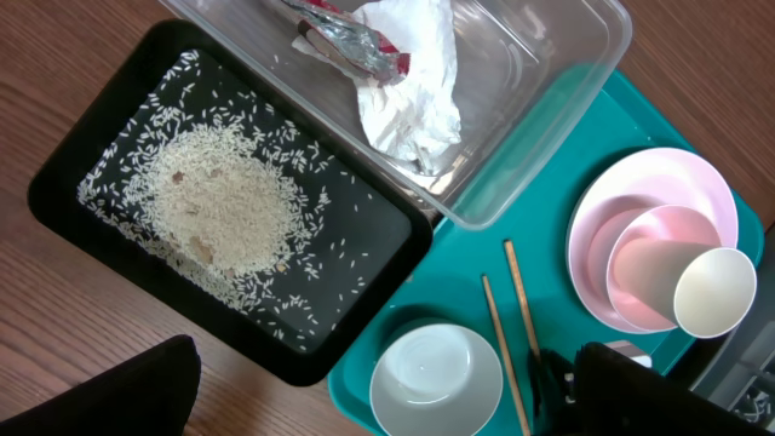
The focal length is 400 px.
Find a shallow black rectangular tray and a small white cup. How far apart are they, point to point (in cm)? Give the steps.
Shallow black rectangular tray: at (176, 36), depth: about 31.5 cm
Small white cup: at (437, 377), depth: about 38.9 cm
Difference in the image plane: about 37.6 cm
Depth difference = 38.9 - 31.5 = 7.4 cm
Total distance = sqrt(difference in the image plane^2 + depth difference^2) = sqrt(37.6^2 + 7.4^2) = 38.3 cm
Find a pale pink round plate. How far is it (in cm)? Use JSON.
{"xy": [662, 176], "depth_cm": 38.7}
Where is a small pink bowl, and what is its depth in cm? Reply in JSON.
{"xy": [673, 223], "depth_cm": 36.3}
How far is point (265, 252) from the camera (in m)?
0.351
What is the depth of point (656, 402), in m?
0.067
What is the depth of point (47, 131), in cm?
31.3
